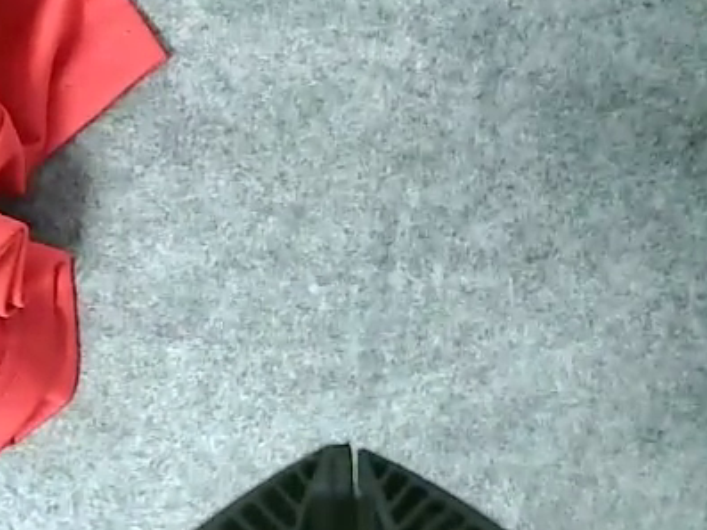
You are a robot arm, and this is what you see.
<question>how far away is point [625, 443] from the camera in this shot
Tell me briefly.</question>
<answer>Along the camera's viewing axis, point [625, 443] is 23.5 centimeters out.</answer>
<question>I'd like to know the distance between point [585, 248] and point [625, 443]. Tell me briefly.</question>
<answer>The distance from point [585, 248] to point [625, 443] is 6.1 centimeters.</answer>
<question>What's the distance from my viewpoint to point [585, 248]? Use a full sentence.</question>
<answer>From the look of it, point [585, 248] is 23.0 centimeters from the camera.</answer>
<question>What's the camera depth reading for point [317, 299]? Tell me briefly.</question>
<answer>The distance between the lens and point [317, 299] is 23.8 centimeters.</answer>
<question>How far into the scene is point [440, 246], counting from the camera? Use a full sentence.</question>
<answer>The distance between the camera and point [440, 246] comes out to 23.3 centimeters.</answer>
<question>Guess how far point [100, 118] is from the lens. Tell me briefly.</question>
<answer>From the lens, point [100, 118] is about 23.9 centimeters away.</answer>
<question>what's the real distance point [440, 246] to point [100, 118]
Use a full sentence.</question>
<answer>A straight line from point [440, 246] to point [100, 118] would be 10.4 centimeters long.</answer>
